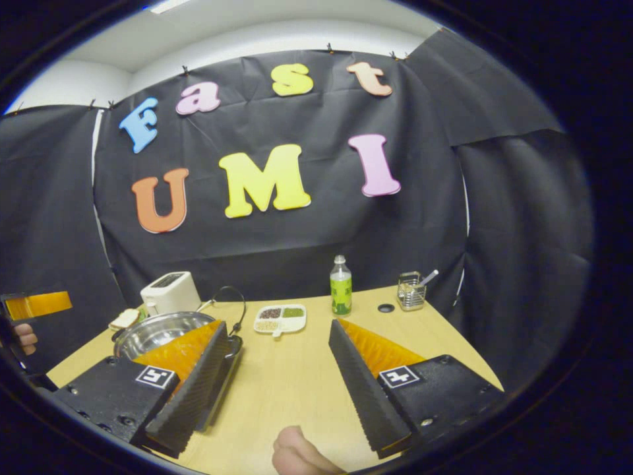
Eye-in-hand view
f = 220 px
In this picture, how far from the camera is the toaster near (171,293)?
51.6 centimeters

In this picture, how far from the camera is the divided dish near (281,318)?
61.1 centimeters

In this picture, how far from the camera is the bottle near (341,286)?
59.3 centimeters

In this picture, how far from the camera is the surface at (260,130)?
78.5 centimeters

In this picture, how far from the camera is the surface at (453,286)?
92.0 centimeters

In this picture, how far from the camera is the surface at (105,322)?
55.4 centimeters

